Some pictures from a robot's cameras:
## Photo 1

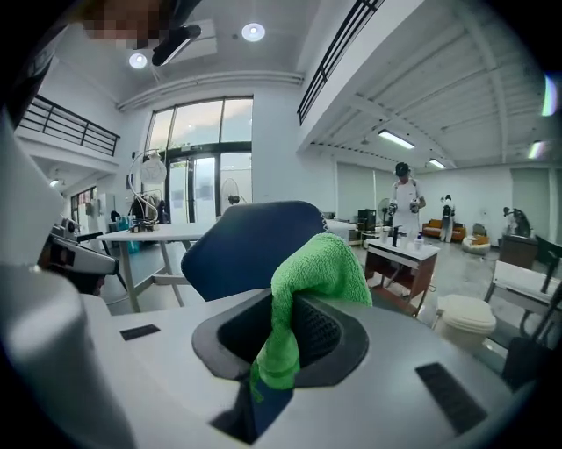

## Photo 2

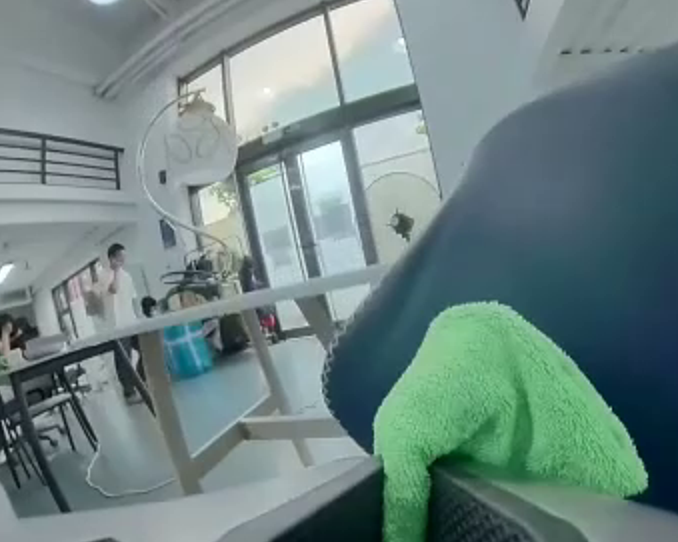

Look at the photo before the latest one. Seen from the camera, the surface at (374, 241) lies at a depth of 117 cm.
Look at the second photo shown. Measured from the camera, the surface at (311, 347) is 353 cm away.
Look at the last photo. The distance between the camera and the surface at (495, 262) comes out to 16 cm.
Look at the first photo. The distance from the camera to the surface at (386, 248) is 100 cm.
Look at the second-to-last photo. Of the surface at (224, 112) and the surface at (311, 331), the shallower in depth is the surface at (311, 331).
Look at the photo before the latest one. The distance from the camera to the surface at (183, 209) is 325 cm.
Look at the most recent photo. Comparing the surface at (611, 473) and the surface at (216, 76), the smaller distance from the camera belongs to the surface at (611, 473).
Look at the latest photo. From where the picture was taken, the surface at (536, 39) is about 205 cm away.
